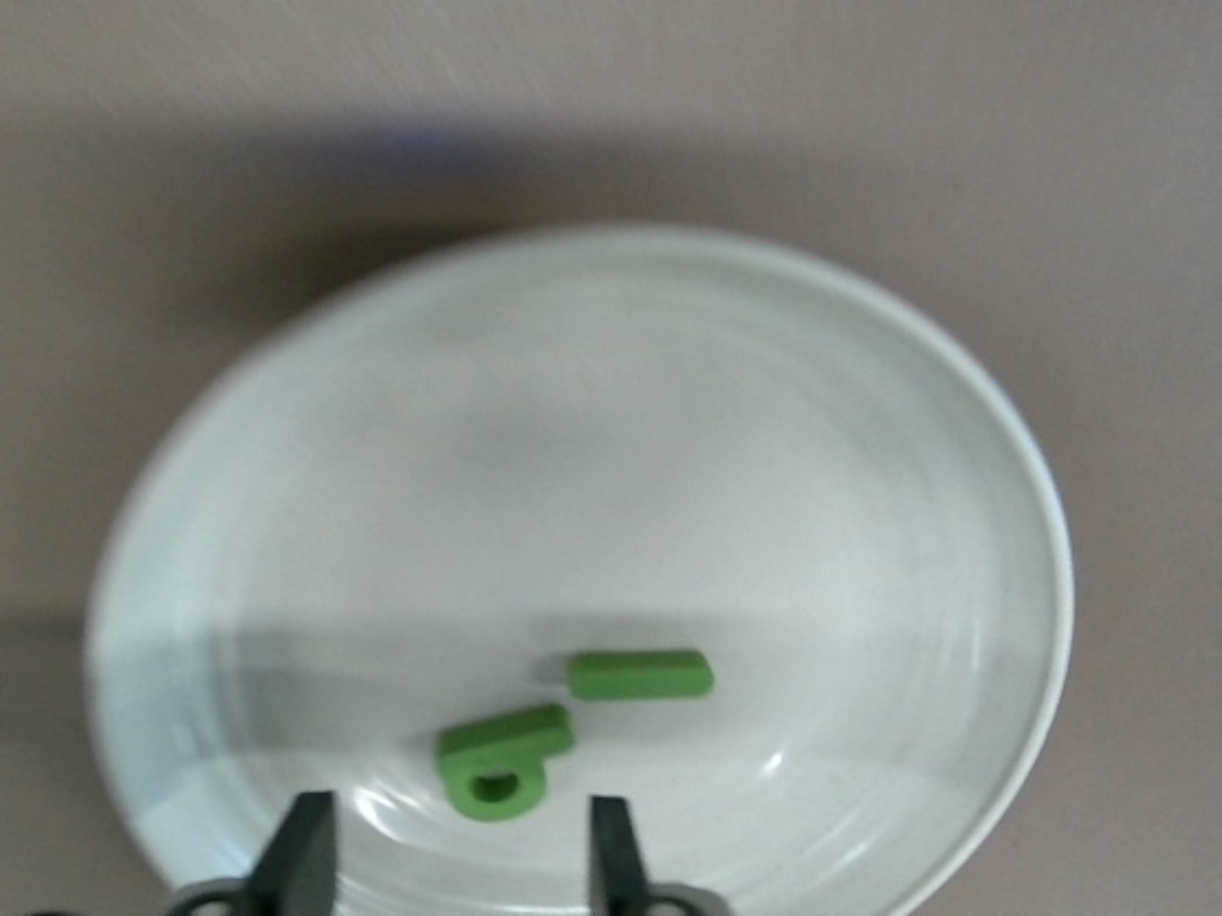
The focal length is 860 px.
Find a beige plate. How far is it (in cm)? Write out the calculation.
Position in the image: (584, 441)
Endpoints: (107, 777), (1047, 465)
Size in pixels = sqrt((1047 - 107)^2 + (777 - 465)^2) = 990 px
Real size ≈ 19.1 cm
Distance = focal length * real size / size in pixels = 860 * 19.1 / 990 = 16.6 cm
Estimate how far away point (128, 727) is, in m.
0.17
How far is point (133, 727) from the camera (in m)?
0.17
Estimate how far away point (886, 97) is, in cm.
15.1
